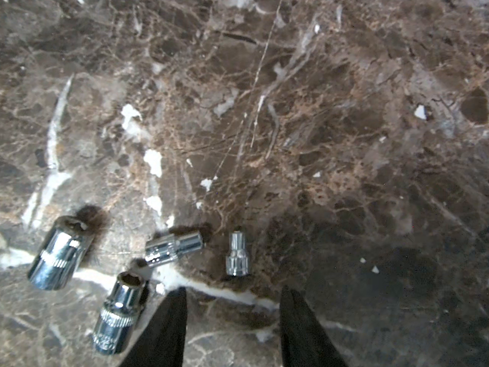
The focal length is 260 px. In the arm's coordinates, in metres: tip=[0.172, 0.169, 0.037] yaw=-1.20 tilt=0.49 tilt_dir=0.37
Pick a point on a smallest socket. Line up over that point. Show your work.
Smallest socket: pixel (236, 254)
Going straight down, the gripper lands at: (231, 267)
Error right in the image ≈ 0.003 m
Error up in the image ≈ 0.007 m
Image right, in the arm's axes = (cos(yaw), sin(yaw)) = (cos(-1.20), sin(-1.20)) = (0.362, -0.932)
Image up, in the arm's axes = (-sin(yaw), cos(yaw)) = (0.932, 0.362)
Move = error right × image right + error up × image up = 0.003 × (0.362, -0.932) + 0.007 × (0.932, 0.362) = (0.008, 0.000) m
Goal = tip + move = (0.172, 0.169) + (0.008, 0.000) = (0.180, 0.169) m
Distance to move = √(0.008² + 0.000²) = 0.008 m
Lined up to begin with (within 0.02 m)? 0.008 < 0.02, so yes
